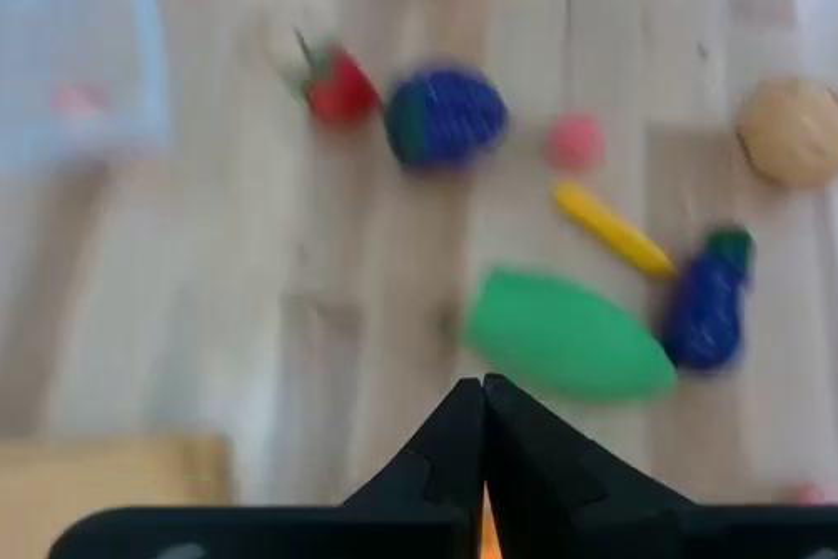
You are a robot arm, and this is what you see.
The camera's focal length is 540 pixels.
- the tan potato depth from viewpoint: 25 cm
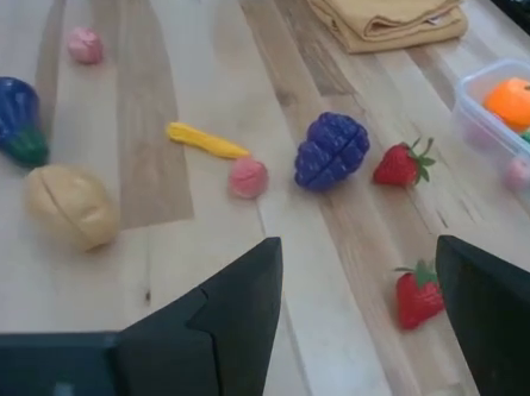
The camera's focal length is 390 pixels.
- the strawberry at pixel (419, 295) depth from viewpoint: 23 cm
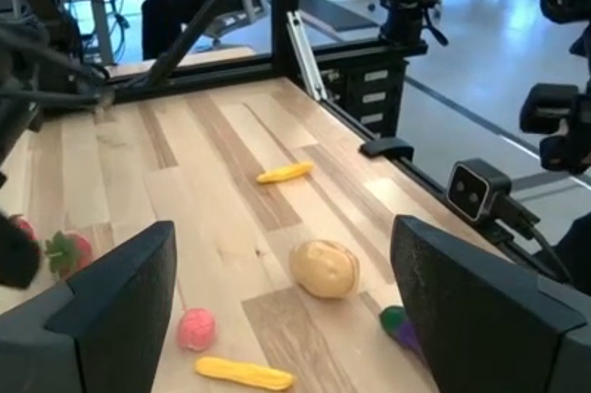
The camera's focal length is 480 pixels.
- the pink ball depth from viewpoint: 34 cm
